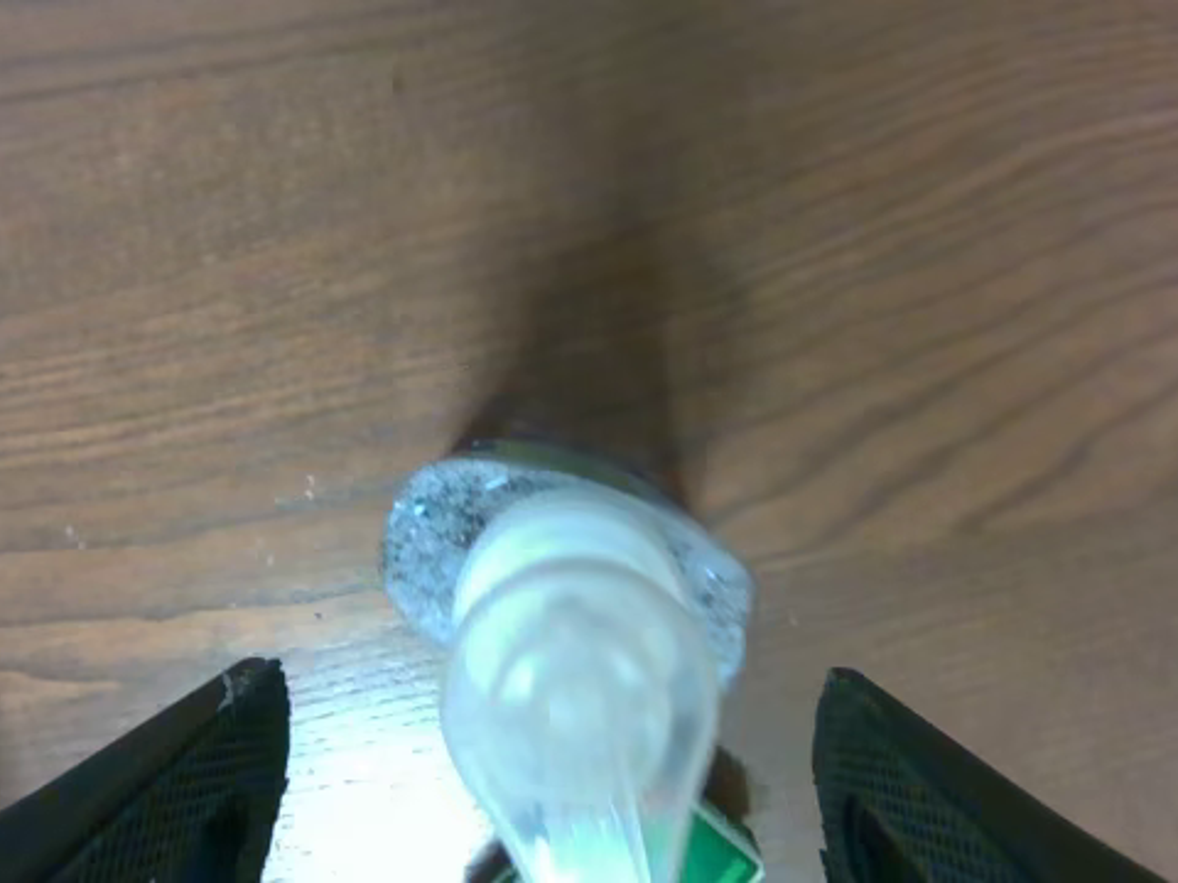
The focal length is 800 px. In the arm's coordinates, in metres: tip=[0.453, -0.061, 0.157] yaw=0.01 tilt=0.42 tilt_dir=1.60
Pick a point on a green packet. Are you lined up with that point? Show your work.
Green packet: pixel (727, 844)
Going straight down, the gripper lands at: (542, 688)
Error right in the image ≈ 0.056 m
Error up in the image ≈ -0.092 m
Image right, in the arm's axes = (cos(yaw), sin(yaw)) = (cos(0.01), sin(0.01)) = (1.000, 0.010)
Image up, in the arm's axes = (-sin(yaw), cos(yaw)) = (-0.010, 1.000)
Move = error right · image right + error up · image up = 0.056 · (1.000, 0.010) + (-0.092) · (-0.010, 1.000) = (0.057, -0.091) m
Goal = tip + move = (0.453, -0.061) + (0.057, -0.091) = (0.510, -0.152) m
Distance to move = √(0.057² + (-0.091)²) = 0.107 m
Lined up (within 0.02 m)? 0.107 ≥ 0.02, so no
